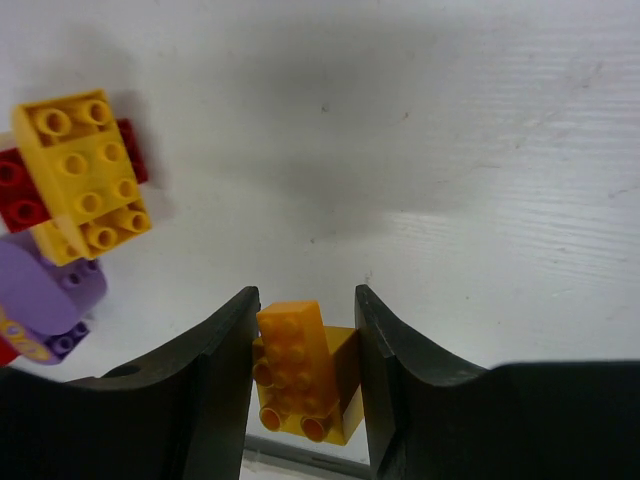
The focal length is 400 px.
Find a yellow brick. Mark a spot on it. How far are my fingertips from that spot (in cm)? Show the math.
Where the fingertips would meet: at (308, 293), depth ≈ 14.9 cm
Yellow brick: at (70, 142), depth ≈ 14.9 cm
Forward = object depth − fingertip depth = 14.9 − 14.9 = 0.0 cm
Right of the fingertips ≈ -9.1 cm
Down from the fingertips ≈ -5.7 cm
Total distance = √(forward² + right² + down²) = √(0.0² + (-9.1)² + (-5.7)²) = 10.7 cm
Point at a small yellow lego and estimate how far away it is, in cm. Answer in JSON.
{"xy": [305, 360], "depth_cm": 11.5}
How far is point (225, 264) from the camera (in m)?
0.219
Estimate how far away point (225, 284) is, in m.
0.226
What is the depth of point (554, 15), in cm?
12.9
